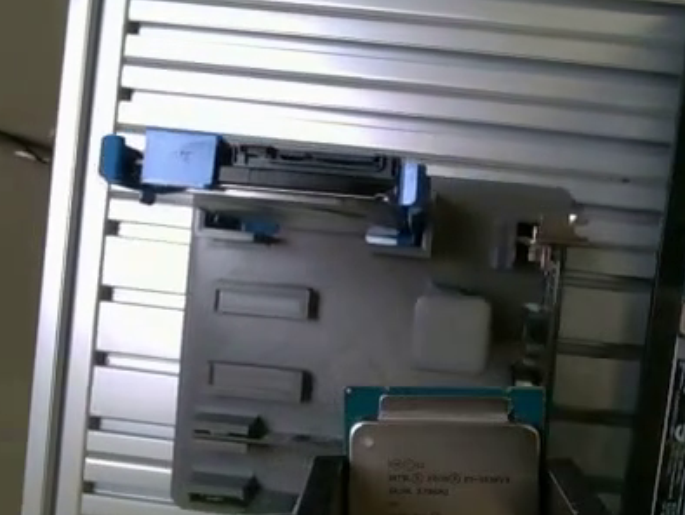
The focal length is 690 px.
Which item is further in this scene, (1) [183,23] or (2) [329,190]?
(1) [183,23]

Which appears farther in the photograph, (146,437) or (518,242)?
(146,437)

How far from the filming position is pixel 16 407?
1275 mm

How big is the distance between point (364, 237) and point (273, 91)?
0.102 metres

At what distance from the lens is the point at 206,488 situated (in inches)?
15.00

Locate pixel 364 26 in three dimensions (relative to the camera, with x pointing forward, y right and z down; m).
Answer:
(0.401, 0.013, -0.133)

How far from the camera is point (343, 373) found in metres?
0.391

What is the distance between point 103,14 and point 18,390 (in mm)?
1041

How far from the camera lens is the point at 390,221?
314 millimetres

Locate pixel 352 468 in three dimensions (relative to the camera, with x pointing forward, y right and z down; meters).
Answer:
(0.138, 0.002, 0.043)

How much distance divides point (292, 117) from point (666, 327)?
0.796ft

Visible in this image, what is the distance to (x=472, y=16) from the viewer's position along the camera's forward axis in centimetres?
39.4

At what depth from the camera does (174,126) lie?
413 mm

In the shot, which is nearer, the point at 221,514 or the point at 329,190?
the point at 329,190

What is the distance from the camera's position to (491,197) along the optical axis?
0.384 metres

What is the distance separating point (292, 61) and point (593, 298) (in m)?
0.222

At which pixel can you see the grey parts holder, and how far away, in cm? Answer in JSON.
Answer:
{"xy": [338, 362], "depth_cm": 39.1}

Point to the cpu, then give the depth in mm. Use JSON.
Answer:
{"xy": [440, 501], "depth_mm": 135}

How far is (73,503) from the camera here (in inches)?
16.34
